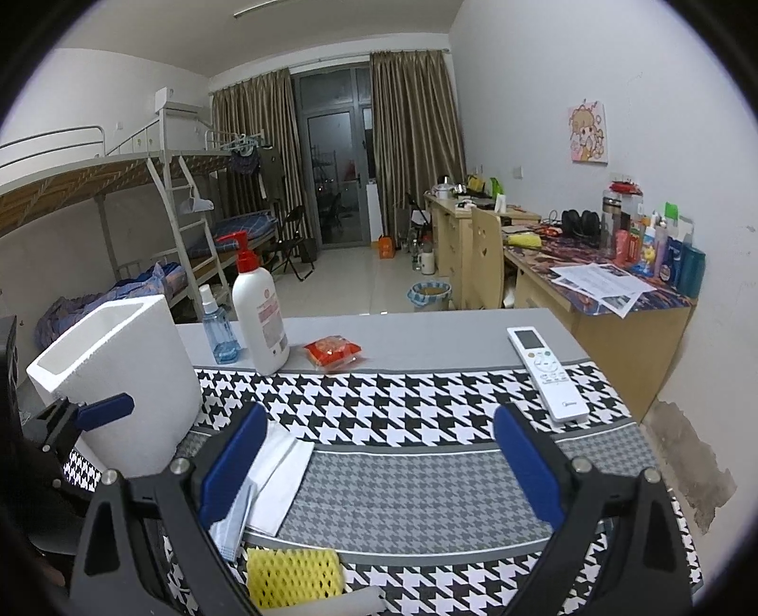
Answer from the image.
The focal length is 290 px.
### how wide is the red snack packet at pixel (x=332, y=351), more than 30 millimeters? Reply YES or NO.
YES

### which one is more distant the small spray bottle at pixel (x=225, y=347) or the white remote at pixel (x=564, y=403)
the small spray bottle

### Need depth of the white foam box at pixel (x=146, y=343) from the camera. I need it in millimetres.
around 231 millimeters

